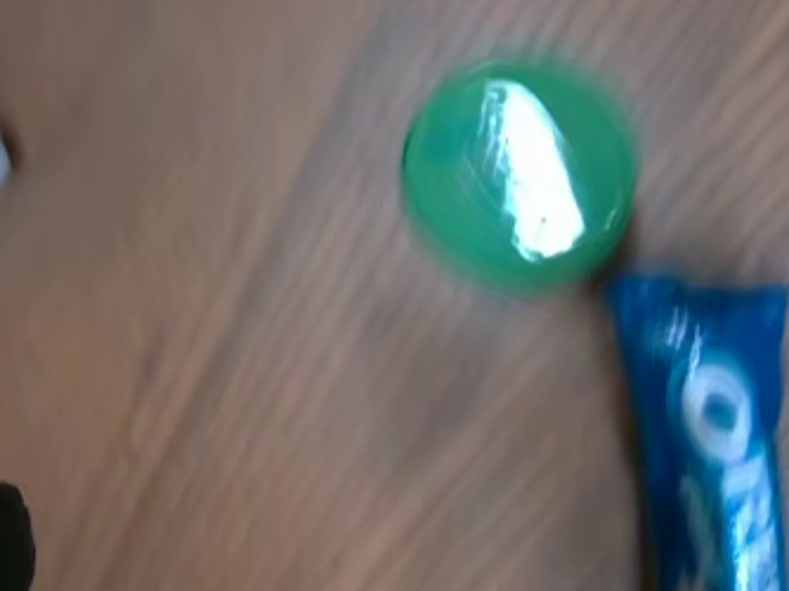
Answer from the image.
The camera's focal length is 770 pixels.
Whether the blue cookie packet is to the gripper's right.
(A) No
(B) Yes
(B)
Tell me the along-axis distance from the gripper's tips to the blue cookie packet.
(A) 14.1 centimeters
(B) 23.9 centimeters
(A)
